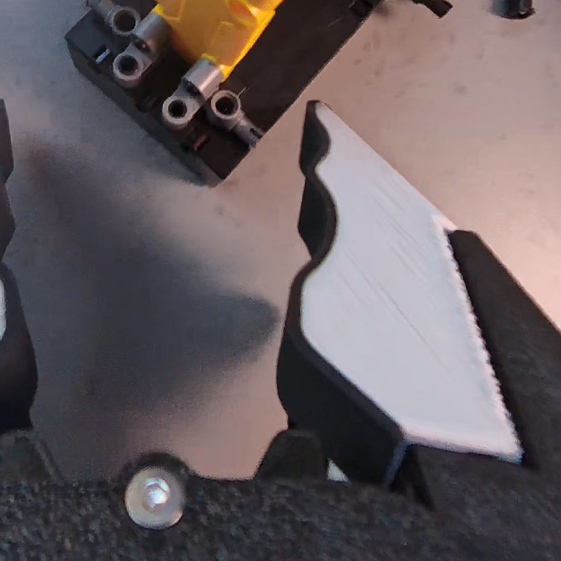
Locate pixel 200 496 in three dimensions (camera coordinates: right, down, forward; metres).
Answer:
(-0.009, 0.020, 0.058)

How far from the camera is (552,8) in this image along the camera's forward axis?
179 millimetres

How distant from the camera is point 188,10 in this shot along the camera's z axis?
0.099 m

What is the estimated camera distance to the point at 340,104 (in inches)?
6.48

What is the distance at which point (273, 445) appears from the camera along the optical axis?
0.067 meters

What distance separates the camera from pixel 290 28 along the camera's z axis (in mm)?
133

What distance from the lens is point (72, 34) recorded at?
0.119 meters

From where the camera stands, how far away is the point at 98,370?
0.502 ft

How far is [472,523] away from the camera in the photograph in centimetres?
6.6

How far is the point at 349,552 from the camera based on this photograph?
57 millimetres
